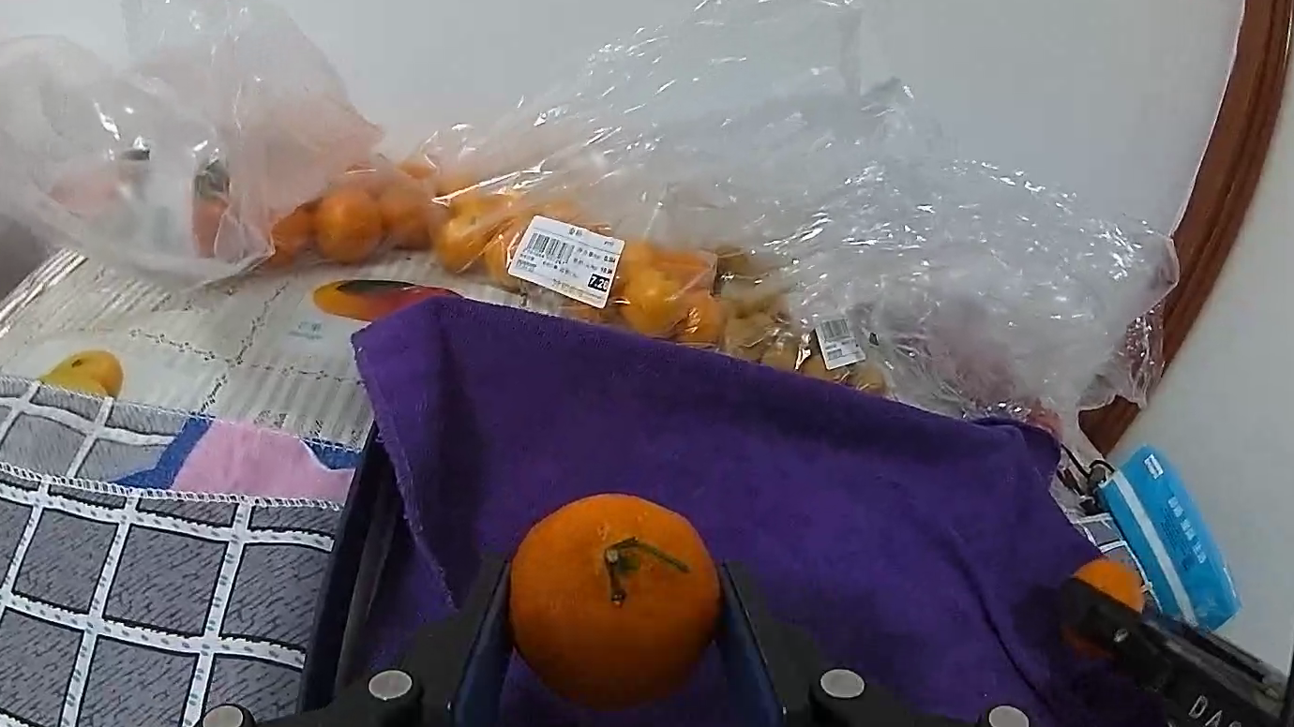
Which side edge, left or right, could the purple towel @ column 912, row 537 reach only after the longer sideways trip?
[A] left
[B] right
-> A
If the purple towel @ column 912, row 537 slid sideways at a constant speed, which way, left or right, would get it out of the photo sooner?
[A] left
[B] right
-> B
